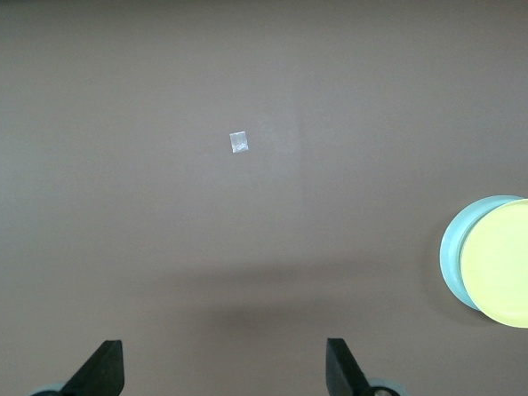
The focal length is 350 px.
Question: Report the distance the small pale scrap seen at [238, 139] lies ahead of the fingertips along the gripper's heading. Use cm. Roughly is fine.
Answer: 37 cm

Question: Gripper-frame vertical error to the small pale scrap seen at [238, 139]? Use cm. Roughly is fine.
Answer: up by 15 cm

